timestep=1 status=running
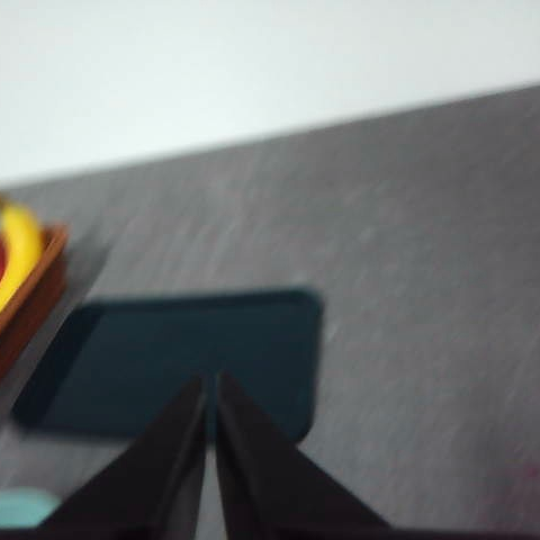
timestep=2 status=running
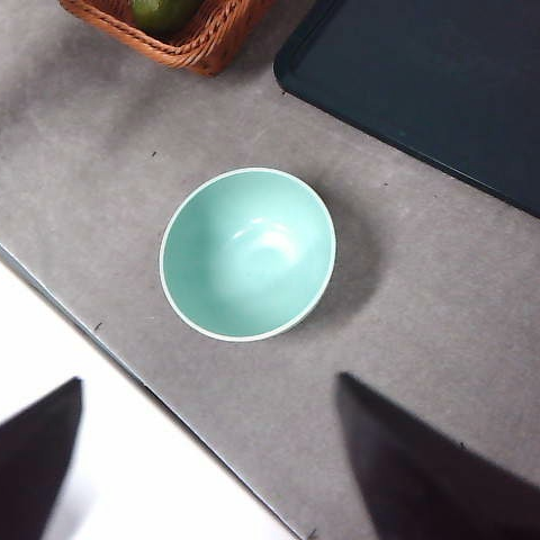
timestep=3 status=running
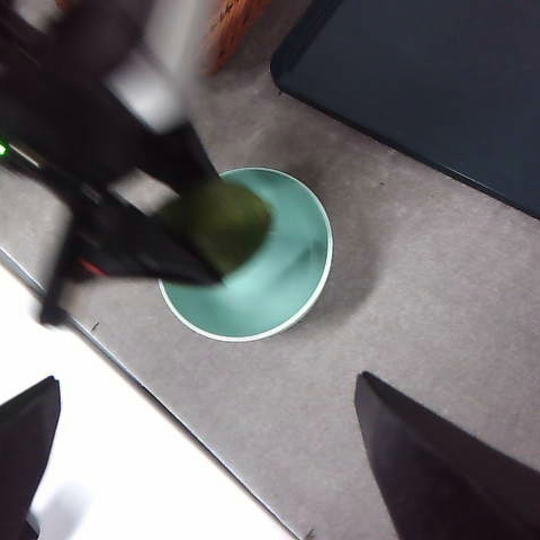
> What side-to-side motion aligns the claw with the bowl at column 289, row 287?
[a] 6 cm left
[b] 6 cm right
[b]
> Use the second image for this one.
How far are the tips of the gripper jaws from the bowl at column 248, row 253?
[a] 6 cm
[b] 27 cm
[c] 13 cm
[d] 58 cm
[b]
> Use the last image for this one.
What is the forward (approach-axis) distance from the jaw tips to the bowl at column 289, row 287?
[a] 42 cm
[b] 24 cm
[b]
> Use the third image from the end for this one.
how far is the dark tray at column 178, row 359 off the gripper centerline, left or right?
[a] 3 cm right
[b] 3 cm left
[b]
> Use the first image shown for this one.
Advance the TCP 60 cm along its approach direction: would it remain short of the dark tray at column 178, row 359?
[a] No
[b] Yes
[a]
